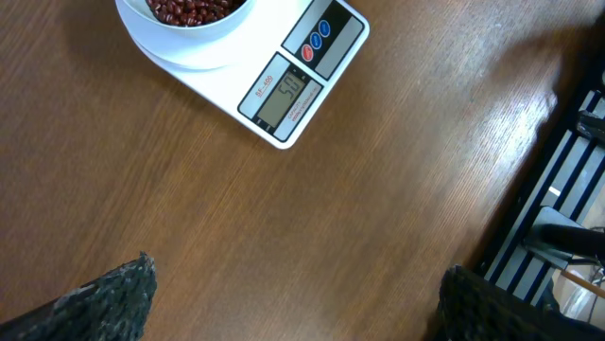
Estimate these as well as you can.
Looking through the camera, the point at (x=168, y=217) is about 30 centimeters away.
The z-distance from the camera to the point at (x=419, y=84) is 32 centimeters.
The estimated depth of the point at (x=417, y=71) from the camera is 32 centimeters.
The depth of the point at (x=254, y=258) is 31 centimeters.
The camera is separated from the point at (x=52, y=26) by 30 centimeters.
A string stretched from the point at (x=568, y=272) to the point at (x=168, y=217) would measure 40 centimeters.
